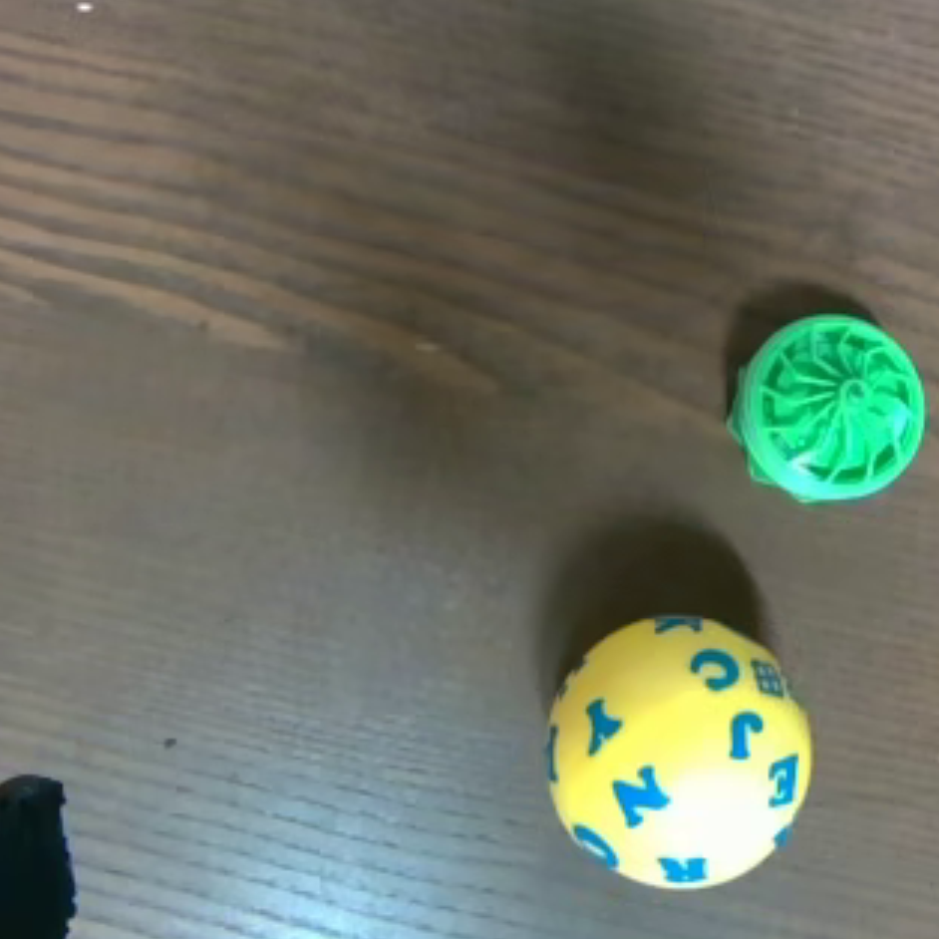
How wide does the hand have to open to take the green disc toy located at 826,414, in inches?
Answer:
2.0 in, roughly.
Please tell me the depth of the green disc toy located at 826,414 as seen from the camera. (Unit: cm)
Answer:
26.4 cm from the camera.
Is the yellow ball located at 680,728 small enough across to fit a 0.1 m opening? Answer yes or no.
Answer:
yes
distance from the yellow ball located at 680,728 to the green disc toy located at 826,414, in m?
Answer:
Just about 0.099 m.
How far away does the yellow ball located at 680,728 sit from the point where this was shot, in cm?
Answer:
About 21.9 cm.
